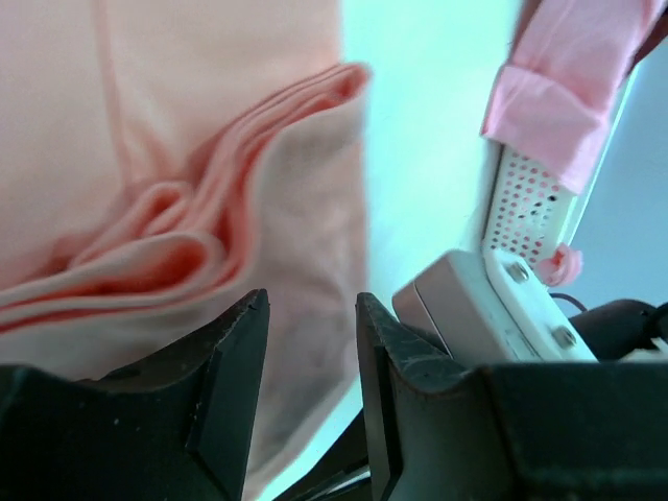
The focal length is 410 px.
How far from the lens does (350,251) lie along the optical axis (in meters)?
0.200

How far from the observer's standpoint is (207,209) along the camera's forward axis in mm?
120

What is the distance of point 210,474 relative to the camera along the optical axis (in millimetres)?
83

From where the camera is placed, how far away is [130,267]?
10.6cm

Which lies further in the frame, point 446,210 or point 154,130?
point 446,210

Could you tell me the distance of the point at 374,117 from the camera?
0.219 meters

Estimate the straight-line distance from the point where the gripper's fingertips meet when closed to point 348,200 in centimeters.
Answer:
5.6

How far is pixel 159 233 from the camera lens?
11.2 cm

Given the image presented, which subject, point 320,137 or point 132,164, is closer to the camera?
point 132,164

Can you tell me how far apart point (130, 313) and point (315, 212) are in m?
0.085

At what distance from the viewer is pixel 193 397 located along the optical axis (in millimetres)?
72

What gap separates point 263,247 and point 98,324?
0.208 ft

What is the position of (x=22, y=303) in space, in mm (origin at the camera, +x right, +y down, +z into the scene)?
(-69, 11, 93)

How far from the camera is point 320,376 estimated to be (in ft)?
0.720

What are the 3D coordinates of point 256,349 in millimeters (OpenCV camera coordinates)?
(-22, 30, 130)

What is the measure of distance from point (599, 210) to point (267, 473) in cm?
64.7

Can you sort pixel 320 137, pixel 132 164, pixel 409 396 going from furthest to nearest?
pixel 320 137, pixel 132 164, pixel 409 396

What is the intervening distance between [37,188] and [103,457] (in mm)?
68

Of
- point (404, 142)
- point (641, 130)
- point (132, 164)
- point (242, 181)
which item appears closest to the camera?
point (132, 164)

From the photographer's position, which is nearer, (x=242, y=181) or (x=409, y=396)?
(x=409, y=396)

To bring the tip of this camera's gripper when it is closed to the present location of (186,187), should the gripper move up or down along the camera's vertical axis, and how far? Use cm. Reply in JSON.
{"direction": "up", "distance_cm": 3.6}

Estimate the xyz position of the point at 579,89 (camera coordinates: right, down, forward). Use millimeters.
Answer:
(217, -142, 347)

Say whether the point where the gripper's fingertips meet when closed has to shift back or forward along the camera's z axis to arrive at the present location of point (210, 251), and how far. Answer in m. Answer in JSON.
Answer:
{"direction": "back", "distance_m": 0.029}

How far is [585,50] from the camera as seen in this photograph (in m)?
0.337

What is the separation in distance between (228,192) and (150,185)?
0.074 feet

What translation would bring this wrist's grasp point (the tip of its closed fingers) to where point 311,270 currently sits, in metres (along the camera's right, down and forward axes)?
(-0.001, -0.010, 0.033)

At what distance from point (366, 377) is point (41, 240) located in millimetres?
90
